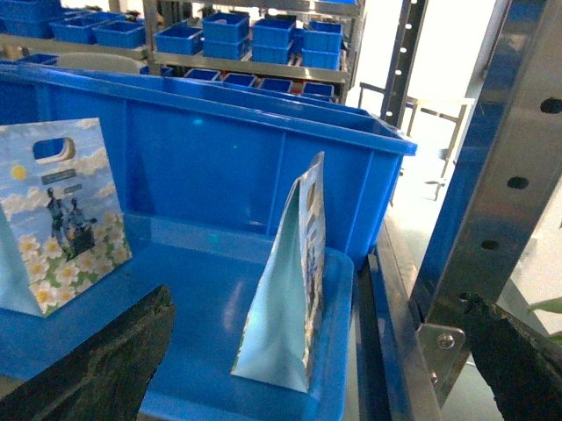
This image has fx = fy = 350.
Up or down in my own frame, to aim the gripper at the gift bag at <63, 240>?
Down.
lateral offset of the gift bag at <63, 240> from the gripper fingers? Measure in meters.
0.215 m to the left.
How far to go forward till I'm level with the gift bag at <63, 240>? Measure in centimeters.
18.4 cm.
